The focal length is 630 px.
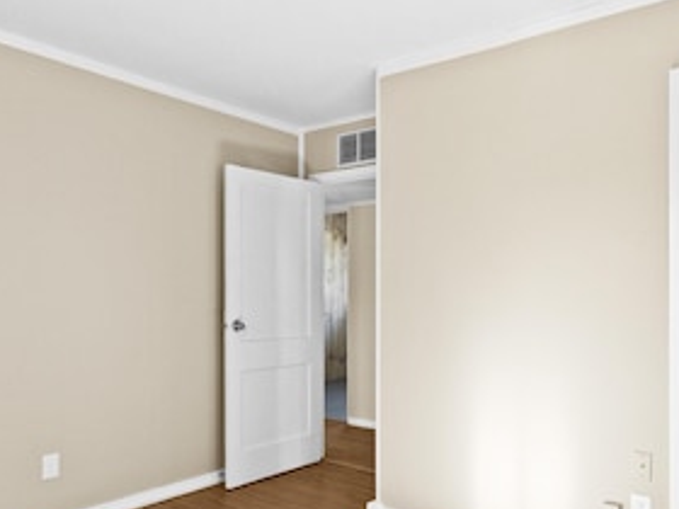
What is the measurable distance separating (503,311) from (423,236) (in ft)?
1.99

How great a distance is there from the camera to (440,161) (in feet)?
10.8

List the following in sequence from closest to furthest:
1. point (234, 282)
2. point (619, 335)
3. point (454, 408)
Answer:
point (619, 335) < point (454, 408) < point (234, 282)

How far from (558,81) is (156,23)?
1.90m

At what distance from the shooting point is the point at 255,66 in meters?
3.61

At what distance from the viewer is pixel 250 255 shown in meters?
4.21

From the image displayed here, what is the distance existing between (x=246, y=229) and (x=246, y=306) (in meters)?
0.51

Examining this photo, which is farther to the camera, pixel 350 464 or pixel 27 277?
pixel 350 464

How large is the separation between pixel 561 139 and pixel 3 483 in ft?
10.3

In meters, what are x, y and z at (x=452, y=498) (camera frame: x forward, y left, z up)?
(3.13, -0.58, -1.24)

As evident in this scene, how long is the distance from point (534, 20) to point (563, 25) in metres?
0.15

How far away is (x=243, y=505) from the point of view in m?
3.70

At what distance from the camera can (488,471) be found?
9.87 ft

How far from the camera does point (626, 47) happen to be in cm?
268

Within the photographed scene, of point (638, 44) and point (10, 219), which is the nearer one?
point (638, 44)

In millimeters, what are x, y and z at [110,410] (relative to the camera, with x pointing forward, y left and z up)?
(3616, 1275, -890)

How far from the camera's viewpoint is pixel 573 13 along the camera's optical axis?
9.33 feet

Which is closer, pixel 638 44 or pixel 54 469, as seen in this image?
pixel 638 44

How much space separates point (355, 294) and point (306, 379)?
5.35ft

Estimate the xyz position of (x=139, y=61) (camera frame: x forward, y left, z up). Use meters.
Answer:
(3.60, 1.08, 1.05)

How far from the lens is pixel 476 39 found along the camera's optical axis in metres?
3.16

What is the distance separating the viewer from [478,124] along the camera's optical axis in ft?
10.3

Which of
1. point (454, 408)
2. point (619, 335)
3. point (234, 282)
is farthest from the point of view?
point (234, 282)
